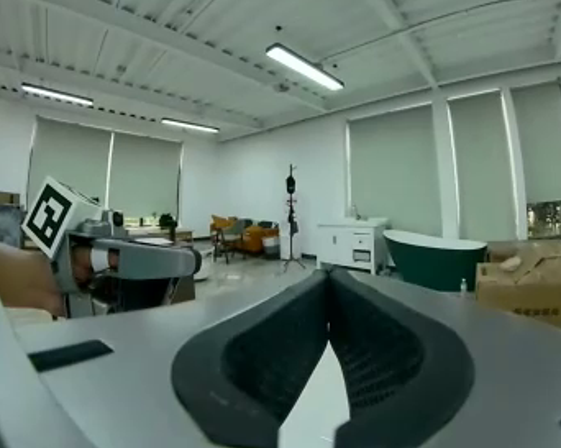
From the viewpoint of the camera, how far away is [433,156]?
9.964ft

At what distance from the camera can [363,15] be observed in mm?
1669

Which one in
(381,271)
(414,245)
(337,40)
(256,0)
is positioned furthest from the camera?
(381,271)

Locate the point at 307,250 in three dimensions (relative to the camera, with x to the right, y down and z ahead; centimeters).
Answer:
(50.1, 50.3, 479.7)

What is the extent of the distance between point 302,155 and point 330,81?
2.12 metres

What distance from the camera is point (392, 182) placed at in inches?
140.51

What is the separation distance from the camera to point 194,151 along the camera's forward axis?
18.836 ft

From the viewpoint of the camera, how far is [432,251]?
2.60 meters

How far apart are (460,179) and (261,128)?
3932 millimetres

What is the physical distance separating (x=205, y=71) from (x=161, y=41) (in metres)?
1.02

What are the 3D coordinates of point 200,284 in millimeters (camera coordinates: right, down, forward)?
(-1054, 825, 3430)

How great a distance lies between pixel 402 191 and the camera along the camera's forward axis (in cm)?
347.3

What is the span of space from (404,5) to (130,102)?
4.87 m

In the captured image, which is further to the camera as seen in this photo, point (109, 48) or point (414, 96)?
point (414, 96)

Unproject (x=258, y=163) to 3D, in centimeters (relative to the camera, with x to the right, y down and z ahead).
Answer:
(-51.3, -131.3, 541.1)

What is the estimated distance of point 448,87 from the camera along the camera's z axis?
8.589 ft

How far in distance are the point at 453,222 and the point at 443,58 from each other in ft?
7.44

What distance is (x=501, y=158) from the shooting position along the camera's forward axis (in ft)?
7.84

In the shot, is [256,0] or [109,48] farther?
[109,48]

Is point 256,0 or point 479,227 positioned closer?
point 256,0

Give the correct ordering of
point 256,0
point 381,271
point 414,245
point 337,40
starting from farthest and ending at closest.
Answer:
point 381,271 → point 414,245 → point 337,40 → point 256,0

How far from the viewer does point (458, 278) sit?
2.50 metres

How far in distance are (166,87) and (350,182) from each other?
11.371 feet
